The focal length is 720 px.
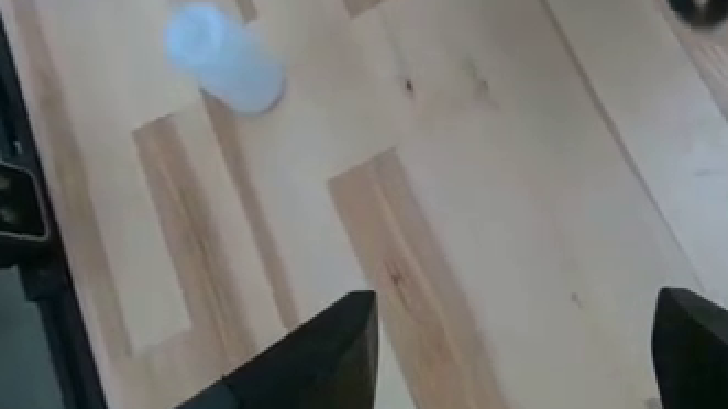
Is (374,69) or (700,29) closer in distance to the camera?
(700,29)

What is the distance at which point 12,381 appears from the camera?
1.31 meters

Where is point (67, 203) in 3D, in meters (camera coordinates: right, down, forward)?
(-0.155, -0.001, 0.397)

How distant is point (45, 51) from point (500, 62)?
26.3 cm

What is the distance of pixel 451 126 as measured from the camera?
1.099ft

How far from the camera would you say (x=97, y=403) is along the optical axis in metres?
0.36

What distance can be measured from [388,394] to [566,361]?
80 mm

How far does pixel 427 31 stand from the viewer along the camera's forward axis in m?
0.35

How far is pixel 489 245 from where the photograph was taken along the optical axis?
316mm

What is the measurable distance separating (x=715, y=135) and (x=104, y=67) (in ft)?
1.05

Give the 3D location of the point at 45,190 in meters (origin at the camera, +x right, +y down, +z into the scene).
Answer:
(-0.169, -0.008, 0.403)

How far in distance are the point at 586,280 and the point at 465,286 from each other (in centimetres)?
5.3

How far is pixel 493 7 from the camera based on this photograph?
342mm

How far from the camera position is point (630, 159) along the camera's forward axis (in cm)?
30.4

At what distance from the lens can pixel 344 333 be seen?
0.294 feet

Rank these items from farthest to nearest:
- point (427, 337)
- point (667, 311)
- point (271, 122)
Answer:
point (271, 122) → point (427, 337) → point (667, 311)

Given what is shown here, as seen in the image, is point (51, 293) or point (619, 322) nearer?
point (619, 322)

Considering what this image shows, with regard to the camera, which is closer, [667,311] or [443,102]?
[667,311]

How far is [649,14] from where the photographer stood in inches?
12.42

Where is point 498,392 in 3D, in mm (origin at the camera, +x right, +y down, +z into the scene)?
(58, 81, 301)

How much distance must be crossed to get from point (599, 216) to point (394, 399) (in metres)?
0.12

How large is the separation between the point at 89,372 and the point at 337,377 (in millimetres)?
321

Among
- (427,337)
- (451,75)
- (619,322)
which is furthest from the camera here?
(451,75)
